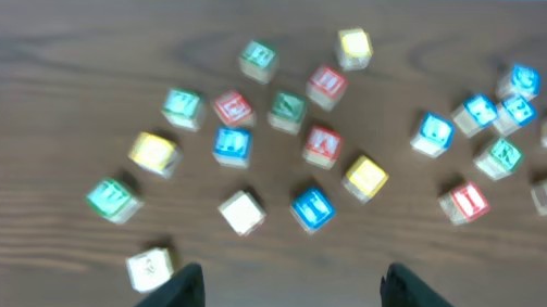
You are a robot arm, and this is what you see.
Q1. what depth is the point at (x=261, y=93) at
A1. 0.42 m

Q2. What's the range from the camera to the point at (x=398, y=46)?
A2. 0.44 m

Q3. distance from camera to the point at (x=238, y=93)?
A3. 0.38 m

